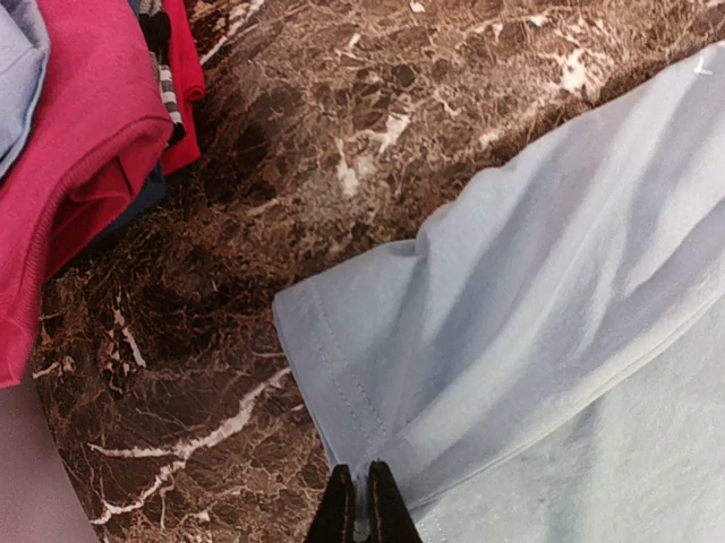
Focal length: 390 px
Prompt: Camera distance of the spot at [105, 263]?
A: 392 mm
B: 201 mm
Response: B

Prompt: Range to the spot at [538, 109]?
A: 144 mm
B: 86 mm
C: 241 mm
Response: A

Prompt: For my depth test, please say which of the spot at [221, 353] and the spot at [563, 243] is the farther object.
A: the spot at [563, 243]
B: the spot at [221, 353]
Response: B

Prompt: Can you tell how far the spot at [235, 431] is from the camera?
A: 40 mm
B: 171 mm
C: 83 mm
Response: B

